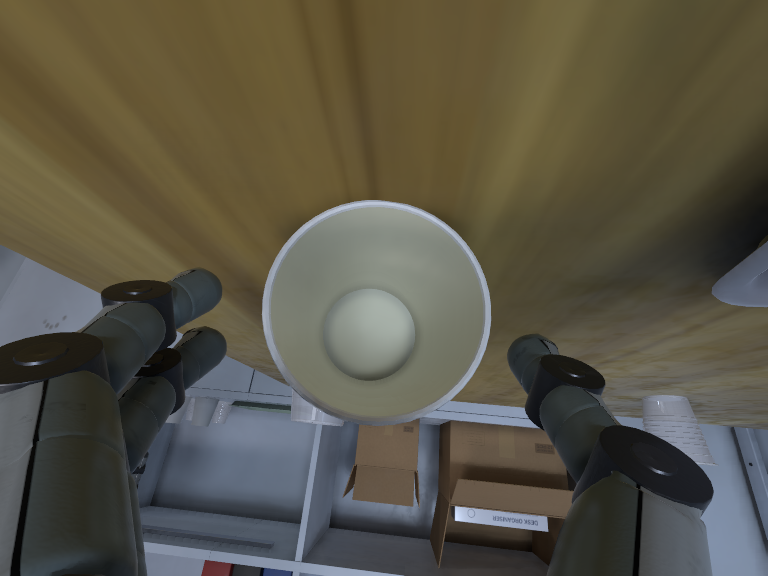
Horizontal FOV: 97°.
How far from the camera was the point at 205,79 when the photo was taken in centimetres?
9.0

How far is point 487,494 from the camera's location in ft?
2.99

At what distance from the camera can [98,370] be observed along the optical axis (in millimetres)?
65

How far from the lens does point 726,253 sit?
0.14 metres

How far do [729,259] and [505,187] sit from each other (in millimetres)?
109

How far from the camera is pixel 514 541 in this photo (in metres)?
1.18

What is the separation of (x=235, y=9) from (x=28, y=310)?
1.71 meters

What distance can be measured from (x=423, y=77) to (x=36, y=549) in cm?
10.2

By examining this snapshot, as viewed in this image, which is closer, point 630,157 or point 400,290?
point 630,157

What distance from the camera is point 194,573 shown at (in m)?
1.22

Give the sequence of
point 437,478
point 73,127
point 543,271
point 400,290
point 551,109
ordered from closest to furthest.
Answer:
point 551,109 → point 73,127 → point 543,271 → point 400,290 → point 437,478

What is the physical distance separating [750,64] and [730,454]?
1368 mm

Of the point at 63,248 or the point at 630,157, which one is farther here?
the point at 63,248

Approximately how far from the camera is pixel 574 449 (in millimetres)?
83

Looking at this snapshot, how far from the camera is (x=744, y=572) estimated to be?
86.1 cm

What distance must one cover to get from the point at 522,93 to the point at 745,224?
104mm

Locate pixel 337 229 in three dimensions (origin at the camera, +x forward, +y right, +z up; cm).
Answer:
(13.6, -1.8, 2.3)

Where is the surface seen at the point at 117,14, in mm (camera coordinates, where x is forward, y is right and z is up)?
(77, -60, 61)

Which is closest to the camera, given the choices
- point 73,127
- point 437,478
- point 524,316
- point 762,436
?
point 73,127

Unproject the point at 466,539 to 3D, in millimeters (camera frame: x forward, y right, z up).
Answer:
(1184, 285, -870)

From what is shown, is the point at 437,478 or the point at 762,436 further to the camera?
the point at 437,478

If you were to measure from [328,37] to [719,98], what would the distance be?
0.306 feet

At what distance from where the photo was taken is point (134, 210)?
150 millimetres
